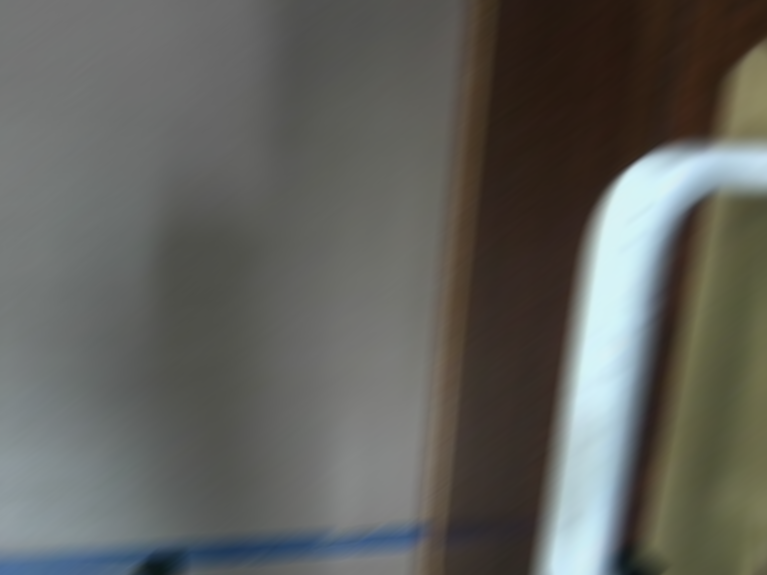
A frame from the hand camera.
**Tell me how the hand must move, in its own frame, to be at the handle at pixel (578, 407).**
Travel 3.5 cm to the right, 4.4 cm up and 2.4 cm back.

